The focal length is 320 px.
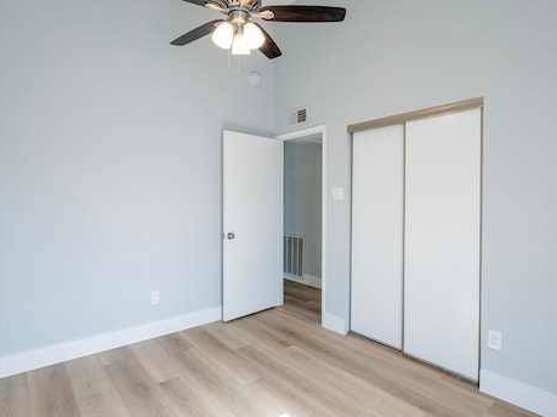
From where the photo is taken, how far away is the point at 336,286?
10.3 feet

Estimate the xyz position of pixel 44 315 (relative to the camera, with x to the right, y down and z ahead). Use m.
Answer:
(-1.80, 0.83, 2.49)

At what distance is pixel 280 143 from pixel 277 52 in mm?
1390

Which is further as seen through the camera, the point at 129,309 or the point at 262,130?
the point at 262,130

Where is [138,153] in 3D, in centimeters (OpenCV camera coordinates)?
(-125, -50, 288)

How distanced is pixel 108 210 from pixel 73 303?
0.80 m

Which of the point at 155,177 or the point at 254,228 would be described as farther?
the point at 254,228

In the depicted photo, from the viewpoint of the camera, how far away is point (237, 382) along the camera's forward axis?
7.36ft

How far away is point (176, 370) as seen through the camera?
242cm

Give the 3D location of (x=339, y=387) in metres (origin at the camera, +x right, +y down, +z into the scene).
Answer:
(0.42, 1.24, 2.17)

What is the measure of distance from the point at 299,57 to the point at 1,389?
12.4 ft

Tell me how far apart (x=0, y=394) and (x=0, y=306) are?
0.58 meters

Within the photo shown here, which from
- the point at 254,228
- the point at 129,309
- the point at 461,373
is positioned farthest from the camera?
the point at 254,228

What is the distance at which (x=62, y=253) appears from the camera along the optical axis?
8.39 ft

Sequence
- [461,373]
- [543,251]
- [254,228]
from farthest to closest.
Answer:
[254,228] → [461,373] → [543,251]

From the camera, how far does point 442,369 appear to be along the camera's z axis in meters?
2.38

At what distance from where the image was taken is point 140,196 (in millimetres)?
2900

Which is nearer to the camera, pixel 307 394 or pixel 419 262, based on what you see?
pixel 307 394

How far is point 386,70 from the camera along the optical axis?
8.72ft

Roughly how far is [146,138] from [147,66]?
66 cm

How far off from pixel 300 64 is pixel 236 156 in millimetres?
1232

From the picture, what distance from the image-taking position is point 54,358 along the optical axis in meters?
2.52

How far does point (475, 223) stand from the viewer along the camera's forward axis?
2.19 m
